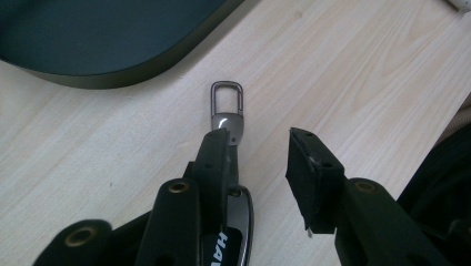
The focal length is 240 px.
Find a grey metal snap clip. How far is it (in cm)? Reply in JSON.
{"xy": [224, 120], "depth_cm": 15.4}
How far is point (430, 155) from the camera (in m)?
0.259
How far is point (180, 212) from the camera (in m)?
0.061
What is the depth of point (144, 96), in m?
0.152
